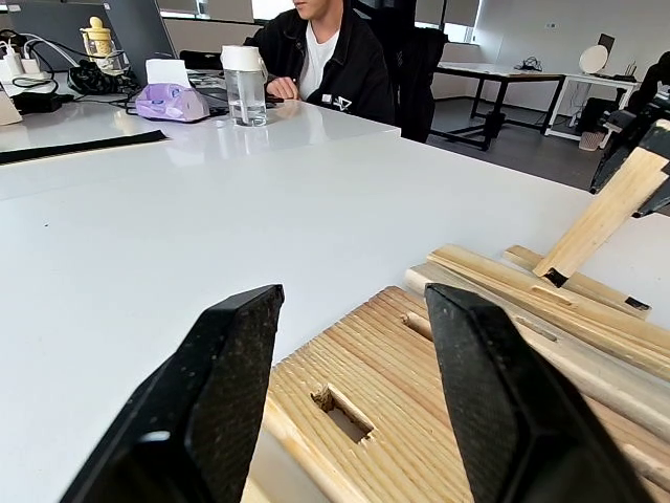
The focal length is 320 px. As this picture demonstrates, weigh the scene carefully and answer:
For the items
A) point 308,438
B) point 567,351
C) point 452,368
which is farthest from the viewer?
point 567,351

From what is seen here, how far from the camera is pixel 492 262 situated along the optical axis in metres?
0.307

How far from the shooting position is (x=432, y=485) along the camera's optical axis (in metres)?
0.143

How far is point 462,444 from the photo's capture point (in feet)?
0.242

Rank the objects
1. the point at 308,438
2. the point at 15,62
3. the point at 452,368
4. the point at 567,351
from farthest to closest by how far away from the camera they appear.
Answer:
the point at 15,62 → the point at 567,351 → the point at 308,438 → the point at 452,368

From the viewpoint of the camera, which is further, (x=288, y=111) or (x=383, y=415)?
(x=288, y=111)

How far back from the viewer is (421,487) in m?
0.142

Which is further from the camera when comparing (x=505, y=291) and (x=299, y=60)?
(x=299, y=60)

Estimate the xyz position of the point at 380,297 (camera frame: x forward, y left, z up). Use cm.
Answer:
(25.2, -3.0, -2.1)

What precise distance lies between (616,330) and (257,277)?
0.296 m

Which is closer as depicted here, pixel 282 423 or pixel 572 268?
pixel 282 423

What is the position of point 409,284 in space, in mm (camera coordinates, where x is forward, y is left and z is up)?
(289, -61, -12)

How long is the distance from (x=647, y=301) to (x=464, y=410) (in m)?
0.357

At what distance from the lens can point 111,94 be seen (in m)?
0.875

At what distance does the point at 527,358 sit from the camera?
6.1 cm

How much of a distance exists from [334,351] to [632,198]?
0.740 ft

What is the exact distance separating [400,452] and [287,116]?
88.2 centimetres

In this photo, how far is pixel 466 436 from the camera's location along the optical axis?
0.235 feet

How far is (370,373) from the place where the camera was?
7.52 inches

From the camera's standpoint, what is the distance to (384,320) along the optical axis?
0.756 feet

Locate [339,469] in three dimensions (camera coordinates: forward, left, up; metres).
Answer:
(0.145, 0.002, -0.091)

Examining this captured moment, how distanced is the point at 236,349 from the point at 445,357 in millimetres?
53

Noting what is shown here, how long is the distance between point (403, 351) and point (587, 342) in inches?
5.92
